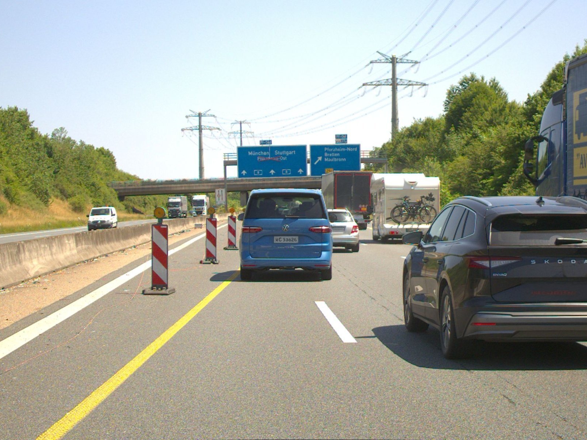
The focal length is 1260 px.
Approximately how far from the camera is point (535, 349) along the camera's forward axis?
37.1 ft

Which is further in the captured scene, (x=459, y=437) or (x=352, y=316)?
(x=352, y=316)

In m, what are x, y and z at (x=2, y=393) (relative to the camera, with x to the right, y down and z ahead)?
(-2.35, 1.39, 10.18)

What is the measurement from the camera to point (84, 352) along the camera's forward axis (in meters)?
13.1

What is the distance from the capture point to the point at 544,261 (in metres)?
11.1

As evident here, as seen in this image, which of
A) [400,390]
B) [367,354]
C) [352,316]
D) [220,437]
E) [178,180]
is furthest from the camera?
[178,180]

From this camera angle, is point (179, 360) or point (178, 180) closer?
point (179, 360)

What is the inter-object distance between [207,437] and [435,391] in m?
2.79

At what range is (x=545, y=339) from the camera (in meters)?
11.1

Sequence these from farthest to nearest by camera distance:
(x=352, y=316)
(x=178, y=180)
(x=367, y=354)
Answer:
(x=178, y=180) > (x=352, y=316) > (x=367, y=354)

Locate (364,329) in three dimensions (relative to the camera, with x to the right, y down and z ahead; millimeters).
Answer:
(888, 1358, 15683)

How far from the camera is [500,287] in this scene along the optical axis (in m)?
11.2

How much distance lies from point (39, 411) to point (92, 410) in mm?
411

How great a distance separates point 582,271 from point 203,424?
13.2ft

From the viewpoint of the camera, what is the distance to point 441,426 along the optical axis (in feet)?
28.8

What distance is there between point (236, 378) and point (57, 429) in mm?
2733

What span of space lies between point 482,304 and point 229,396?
2594 millimetres

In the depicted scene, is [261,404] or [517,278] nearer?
[261,404]

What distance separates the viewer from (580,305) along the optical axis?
11101 millimetres

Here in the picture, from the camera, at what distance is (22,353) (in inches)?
508

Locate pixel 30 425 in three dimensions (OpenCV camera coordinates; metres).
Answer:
(-1.81, 1.41, 8.69)

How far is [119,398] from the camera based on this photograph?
9.99m

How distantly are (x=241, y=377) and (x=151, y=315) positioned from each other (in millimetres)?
6329
